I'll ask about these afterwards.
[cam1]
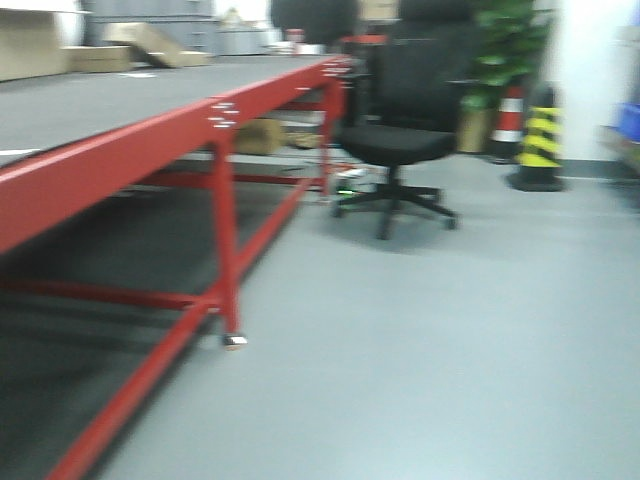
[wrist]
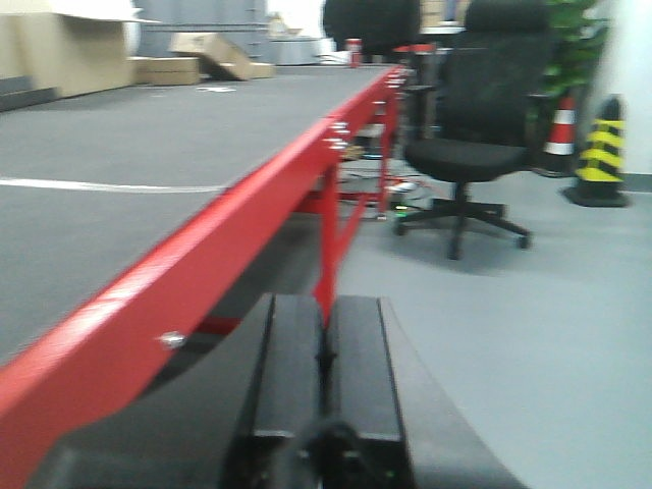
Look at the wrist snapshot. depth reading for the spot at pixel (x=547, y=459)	1.25 m.
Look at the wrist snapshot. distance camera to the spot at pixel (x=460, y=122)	2.62 m.
